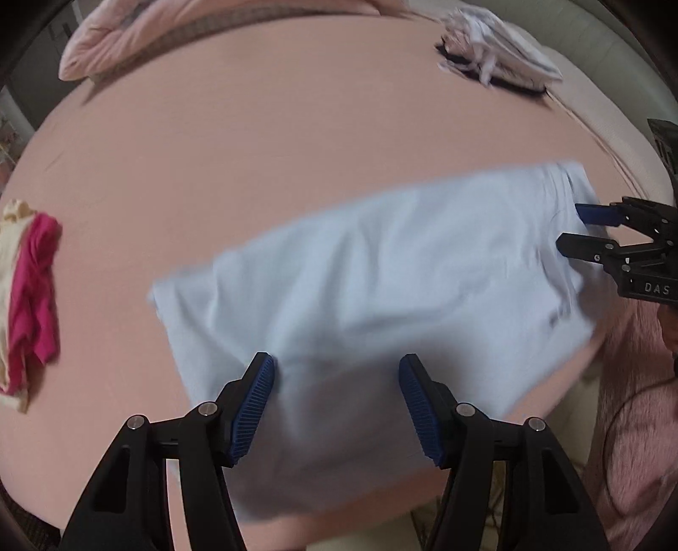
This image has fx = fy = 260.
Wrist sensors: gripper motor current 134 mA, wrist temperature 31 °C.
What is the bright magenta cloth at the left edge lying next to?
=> A cream-coloured cloth
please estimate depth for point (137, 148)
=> Point (137, 148) sits 203 mm from the camera.
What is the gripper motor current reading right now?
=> 134 mA
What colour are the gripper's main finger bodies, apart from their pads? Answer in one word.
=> Black
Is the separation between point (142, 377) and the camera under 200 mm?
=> yes
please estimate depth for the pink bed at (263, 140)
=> Seen from the camera, the pink bed at (263, 140) lies at a depth of 195 mm.
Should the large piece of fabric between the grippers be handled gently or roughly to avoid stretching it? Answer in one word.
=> Gently
